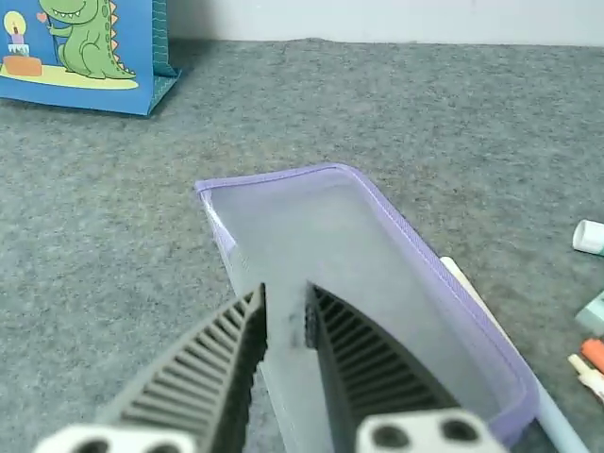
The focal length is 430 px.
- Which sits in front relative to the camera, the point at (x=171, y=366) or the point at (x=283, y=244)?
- The point at (x=171, y=366).
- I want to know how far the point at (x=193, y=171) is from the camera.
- 13.9 in.
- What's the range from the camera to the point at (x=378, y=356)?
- 3.8 in.
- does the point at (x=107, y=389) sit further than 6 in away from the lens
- Yes.
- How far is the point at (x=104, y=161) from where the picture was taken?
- 14.4 in.
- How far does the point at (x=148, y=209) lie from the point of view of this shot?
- 12.9 in.
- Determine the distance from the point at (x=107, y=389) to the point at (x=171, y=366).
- 7.5 in.
